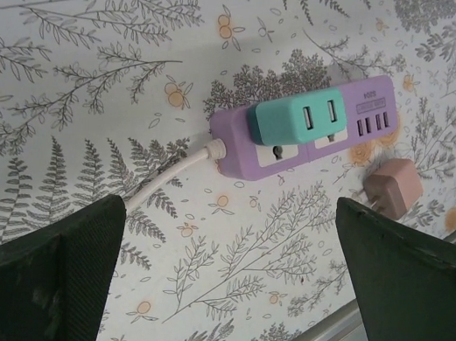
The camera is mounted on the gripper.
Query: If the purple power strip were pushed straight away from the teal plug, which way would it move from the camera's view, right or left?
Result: Right.
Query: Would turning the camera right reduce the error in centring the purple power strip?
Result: Yes.
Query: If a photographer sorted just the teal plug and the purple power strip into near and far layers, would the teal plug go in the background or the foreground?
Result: The foreground.
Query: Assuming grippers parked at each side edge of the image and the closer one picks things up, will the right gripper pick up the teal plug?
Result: Yes.
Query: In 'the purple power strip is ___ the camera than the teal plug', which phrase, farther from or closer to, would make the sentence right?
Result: Farther from.
